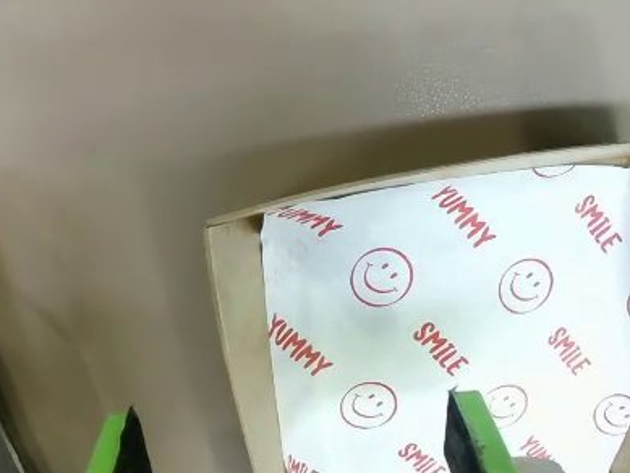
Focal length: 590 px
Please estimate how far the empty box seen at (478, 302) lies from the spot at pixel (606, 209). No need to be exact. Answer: around 5 cm
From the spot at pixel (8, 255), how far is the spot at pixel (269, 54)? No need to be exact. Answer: around 10 cm
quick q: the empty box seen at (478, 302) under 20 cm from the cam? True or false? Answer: true
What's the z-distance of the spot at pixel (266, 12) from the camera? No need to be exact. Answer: around 14 cm
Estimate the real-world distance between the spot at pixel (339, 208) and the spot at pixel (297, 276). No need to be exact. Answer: around 2 cm
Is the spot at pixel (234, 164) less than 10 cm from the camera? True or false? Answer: false
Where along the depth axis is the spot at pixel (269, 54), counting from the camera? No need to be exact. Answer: around 15 cm
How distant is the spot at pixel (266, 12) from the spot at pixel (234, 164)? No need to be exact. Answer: around 4 cm
